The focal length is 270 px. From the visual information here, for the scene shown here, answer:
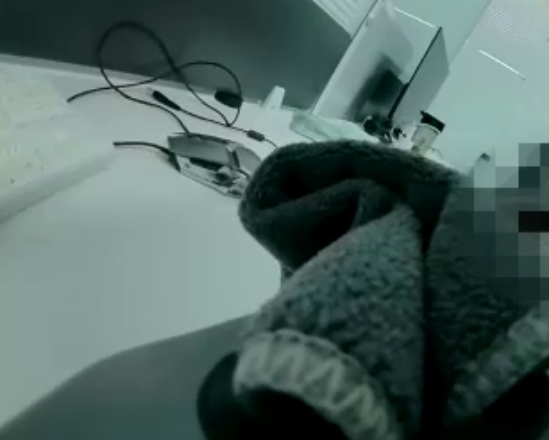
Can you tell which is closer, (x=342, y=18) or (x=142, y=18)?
(x=142, y=18)

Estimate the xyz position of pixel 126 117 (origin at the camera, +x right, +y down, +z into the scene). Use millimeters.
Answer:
(-181, -111, 308)

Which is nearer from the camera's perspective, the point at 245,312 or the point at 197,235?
the point at 245,312

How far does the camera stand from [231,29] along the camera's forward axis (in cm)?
39.6

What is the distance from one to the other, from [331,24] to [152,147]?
1.606 feet

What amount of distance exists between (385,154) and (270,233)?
58 mm

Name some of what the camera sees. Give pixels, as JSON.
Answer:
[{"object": "dark grey cloth", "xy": [378, 321]}]

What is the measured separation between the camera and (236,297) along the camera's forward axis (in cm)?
19.9

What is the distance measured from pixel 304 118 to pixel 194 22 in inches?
13.69

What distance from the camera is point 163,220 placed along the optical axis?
0.224 m

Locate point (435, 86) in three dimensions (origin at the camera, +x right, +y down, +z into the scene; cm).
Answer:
(73.8, -63.1, 101.5)

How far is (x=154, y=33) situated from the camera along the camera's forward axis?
33.4 cm

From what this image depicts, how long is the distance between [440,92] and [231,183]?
190.9 centimetres

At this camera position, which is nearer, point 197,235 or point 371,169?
point 371,169

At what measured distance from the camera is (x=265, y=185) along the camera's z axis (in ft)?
0.388

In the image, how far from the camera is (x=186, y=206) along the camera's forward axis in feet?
0.813

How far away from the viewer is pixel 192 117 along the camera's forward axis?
389 millimetres

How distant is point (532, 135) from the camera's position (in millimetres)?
1168
